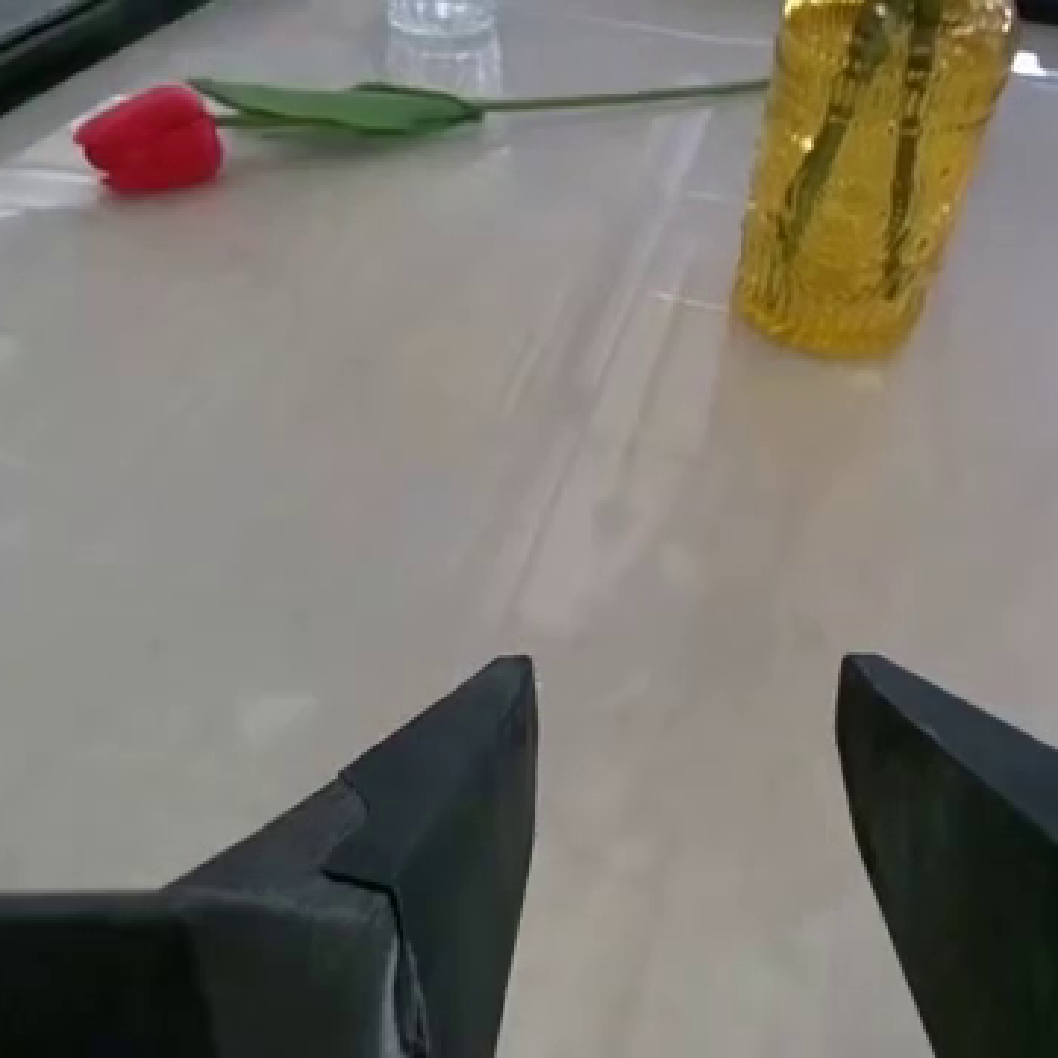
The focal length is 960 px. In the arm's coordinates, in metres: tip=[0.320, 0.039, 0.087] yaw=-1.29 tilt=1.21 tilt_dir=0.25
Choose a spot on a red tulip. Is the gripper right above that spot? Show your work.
Red tulip: pixel (154, 139)
Spot straight below the gripper: (621, 1017)
Error right in the image ≈ -0.166 m
Error up in the image ≈ 0.275 m
Image right, in the arm's axes = (cos(yaw), sin(yaw)) = (cos(-1.29), sin(-1.29)) = (0.277, -0.961)
Image up, in the arm's axes = (-sin(yaw), cos(yaw)) = (0.961, 0.277)
Move = error right * image right + error up * image up = -0.166 * (0.277, -0.961) + 0.275 * (0.961, 0.277) = (0.218, 0.236) m
New position = tip + move = (0.320, 0.039) + (0.218, 0.236) = (0.538, 0.275) m
Length of the move = sqrt(0.218^2 + 0.236^2) = 0.321 m
Lined up (within 0.02 m)? 0.321 >= 0.02, so no
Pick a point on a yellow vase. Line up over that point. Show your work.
Yellow vase: pixel (871, 177)
Spot straight below the gripper: (621, 1017)
Error right in the image ≈ 0.065 m
Error up in the image ≈ 0.194 m
Image right, in the arm's axes = (cos(yaw), sin(yaw)) = (cos(-1.29), sin(-1.29)) = (0.277, -0.961)
Image up, in the arm's axes = (-sin(yaw), cos(yaw)) = (0.961, 0.277)
Move = error right * image right + error up * image up = 0.065 * (0.277, -0.961) + 0.194 * (0.961, 0.277) = (0.204, -0.009) m
New position = tip + move = (0.320, 0.039) + (0.204, -0.009) = (0.524, 0.030) m
Length of the move = sqrt(0.204^2 + (-0.009)^2) = 0.204 m
Lined up to begin with (within 0.02 m)? 0.204 >= 0.02, so no
